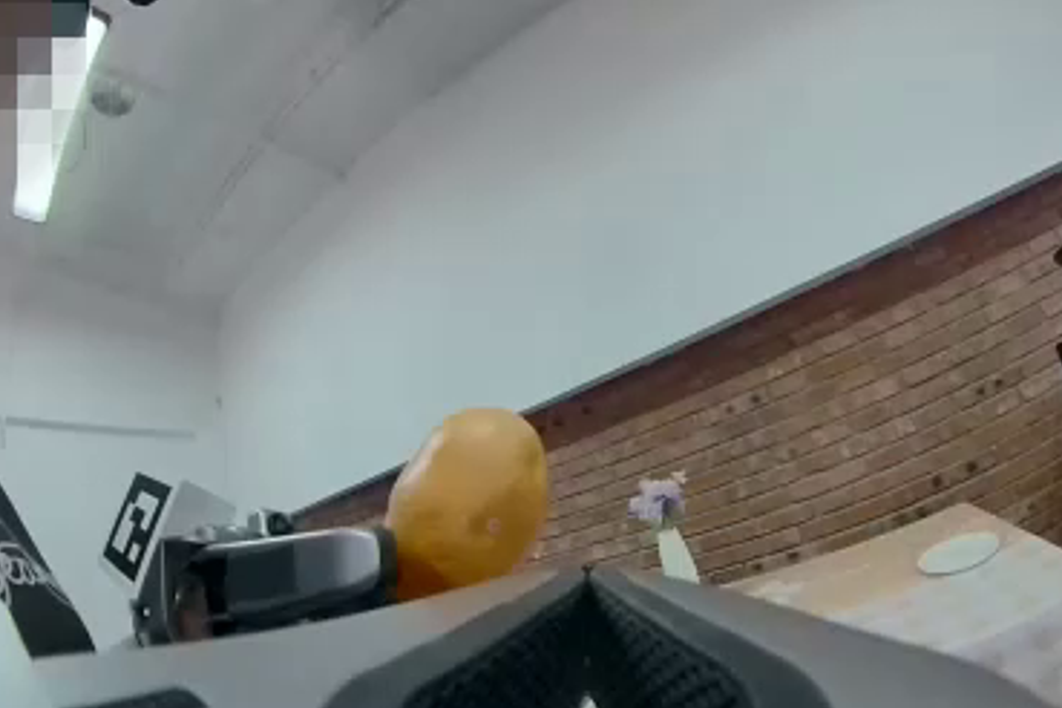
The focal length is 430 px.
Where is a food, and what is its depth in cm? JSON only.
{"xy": [470, 502], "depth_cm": 16.9}
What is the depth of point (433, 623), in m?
0.074
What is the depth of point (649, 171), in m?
1.372
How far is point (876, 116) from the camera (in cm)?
106.8
